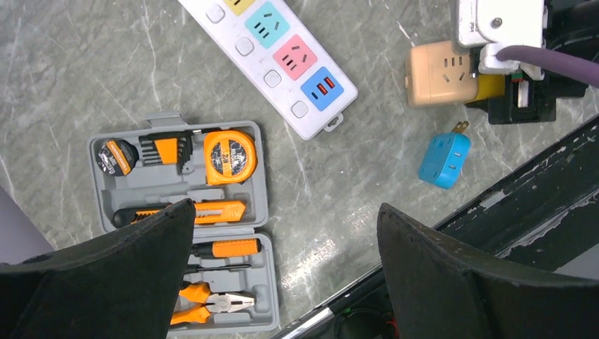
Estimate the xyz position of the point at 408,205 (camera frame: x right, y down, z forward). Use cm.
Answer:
(13.0, 4.0, 36.1)

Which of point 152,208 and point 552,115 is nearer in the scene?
point 552,115

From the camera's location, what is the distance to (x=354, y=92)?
0.32m

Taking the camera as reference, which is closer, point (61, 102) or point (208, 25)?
point (208, 25)

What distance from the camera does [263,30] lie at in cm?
30.5

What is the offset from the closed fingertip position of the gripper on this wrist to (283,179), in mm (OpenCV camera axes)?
(-12, -8, 215)

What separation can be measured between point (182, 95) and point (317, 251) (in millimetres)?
246

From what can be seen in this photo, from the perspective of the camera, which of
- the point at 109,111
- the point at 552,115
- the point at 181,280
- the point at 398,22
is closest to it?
the point at 181,280

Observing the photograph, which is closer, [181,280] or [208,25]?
[181,280]

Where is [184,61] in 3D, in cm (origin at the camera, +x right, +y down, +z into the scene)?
(-13.3, -12.9, 35.5)

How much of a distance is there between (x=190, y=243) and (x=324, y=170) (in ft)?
0.78

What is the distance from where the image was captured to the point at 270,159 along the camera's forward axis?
1.190ft

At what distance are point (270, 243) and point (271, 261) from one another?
0.076 ft

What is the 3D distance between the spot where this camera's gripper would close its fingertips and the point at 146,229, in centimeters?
6.5

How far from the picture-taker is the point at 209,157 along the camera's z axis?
13.31 inches

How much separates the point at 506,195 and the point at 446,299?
0.34m

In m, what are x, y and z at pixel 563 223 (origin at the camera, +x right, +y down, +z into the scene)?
(0.306, 0.060, 0.348)

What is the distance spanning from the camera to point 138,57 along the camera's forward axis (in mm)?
357

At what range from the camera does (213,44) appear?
1.151 feet

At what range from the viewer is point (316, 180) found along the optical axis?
1.191ft

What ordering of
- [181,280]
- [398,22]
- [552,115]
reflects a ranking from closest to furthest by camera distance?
[181,280] → [552,115] → [398,22]

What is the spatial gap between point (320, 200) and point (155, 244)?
0.27 meters

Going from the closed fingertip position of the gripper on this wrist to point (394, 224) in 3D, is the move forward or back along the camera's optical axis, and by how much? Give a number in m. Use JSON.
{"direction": "back", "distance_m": 0.027}

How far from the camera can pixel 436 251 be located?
0.287ft

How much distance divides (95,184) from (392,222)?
357mm

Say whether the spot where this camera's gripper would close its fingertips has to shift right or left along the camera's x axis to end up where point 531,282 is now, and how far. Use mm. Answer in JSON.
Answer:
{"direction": "right", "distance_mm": 48}

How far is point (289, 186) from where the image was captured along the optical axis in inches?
14.37
